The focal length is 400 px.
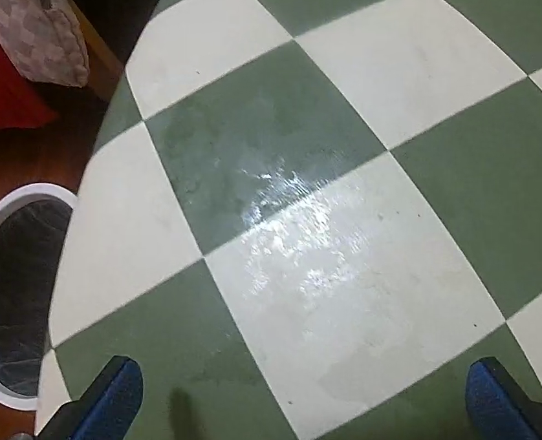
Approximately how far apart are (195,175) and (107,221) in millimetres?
46

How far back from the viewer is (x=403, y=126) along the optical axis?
151 mm

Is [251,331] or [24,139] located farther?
[24,139]

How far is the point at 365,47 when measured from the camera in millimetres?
170

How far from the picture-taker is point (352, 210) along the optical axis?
0.472ft

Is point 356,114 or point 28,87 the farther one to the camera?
point 28,87

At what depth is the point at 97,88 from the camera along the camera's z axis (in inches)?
28.58

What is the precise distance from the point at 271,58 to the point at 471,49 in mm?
95

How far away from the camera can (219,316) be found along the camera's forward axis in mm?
142

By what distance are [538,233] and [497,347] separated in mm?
46

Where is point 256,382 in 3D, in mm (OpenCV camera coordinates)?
(-6, 56, 130)

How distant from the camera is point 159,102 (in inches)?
7.28

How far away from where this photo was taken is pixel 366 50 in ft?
0.553

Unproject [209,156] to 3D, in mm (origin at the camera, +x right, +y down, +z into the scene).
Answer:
(-26, -27, 166)

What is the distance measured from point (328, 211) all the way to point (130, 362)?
0.283 feet

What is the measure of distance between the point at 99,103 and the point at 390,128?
0.830 metres

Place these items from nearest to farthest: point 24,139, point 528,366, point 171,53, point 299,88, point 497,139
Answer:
point 528,366
point 497,139
point 299,88
point 171,53
point 24,139

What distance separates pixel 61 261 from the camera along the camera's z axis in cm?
16.8

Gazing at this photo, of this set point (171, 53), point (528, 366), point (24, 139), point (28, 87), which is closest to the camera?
point (528, 366)

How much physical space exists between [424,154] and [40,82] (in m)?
0.768

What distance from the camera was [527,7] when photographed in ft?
0.529

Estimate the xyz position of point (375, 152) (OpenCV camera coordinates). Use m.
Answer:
(0.040, -0.027, 0.150)
